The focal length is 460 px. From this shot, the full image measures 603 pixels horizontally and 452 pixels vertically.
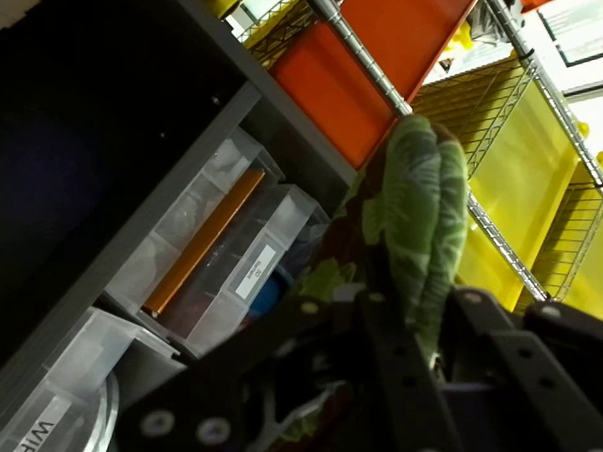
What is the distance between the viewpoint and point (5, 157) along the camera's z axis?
28.22 inches

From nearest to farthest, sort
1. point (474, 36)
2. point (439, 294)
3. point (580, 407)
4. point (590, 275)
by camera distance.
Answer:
point (580, 407), point (439, 294), point (590, 275), point (474, 36)

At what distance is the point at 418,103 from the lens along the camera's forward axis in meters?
1.086

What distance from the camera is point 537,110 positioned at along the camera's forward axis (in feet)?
3.088

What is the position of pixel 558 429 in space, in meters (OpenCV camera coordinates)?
(0.041, 0.032, 0.072)

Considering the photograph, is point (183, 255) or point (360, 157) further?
point (360, 157)

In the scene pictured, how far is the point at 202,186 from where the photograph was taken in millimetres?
592

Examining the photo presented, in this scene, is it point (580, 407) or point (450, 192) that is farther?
point (450, 192)

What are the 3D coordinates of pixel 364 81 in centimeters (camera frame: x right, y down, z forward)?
(9.6, -22.1, 70.0)

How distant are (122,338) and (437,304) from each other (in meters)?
0.419

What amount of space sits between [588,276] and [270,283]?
0.740 metres

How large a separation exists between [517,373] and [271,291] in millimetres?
621

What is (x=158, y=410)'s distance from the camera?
84mm

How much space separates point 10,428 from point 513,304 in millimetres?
810

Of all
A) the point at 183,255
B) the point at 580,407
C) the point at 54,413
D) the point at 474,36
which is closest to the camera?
the point at 580,407

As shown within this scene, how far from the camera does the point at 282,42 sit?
68.5cm

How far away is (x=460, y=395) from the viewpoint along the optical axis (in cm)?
9.1

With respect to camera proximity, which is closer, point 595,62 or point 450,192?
point 450,192

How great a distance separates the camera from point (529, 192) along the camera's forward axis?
916 millimetres

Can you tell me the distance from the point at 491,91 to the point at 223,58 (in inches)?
23.98

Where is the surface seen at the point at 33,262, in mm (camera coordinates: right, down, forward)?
(-413, 57, 726)

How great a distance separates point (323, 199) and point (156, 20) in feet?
1.018

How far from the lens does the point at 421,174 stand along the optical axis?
12.9cm
